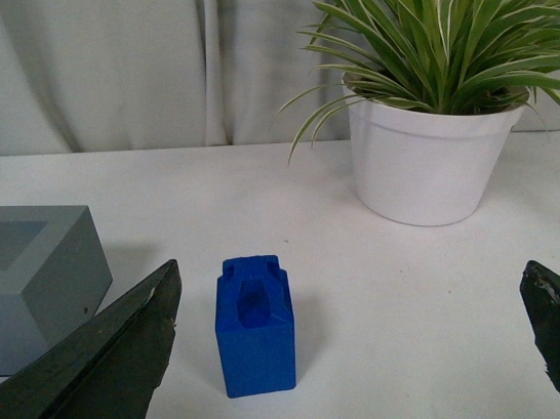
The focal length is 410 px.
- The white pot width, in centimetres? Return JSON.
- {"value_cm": 13.3}
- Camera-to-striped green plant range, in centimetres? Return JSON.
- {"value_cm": 31.0}
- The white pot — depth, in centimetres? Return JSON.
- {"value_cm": 36.2}
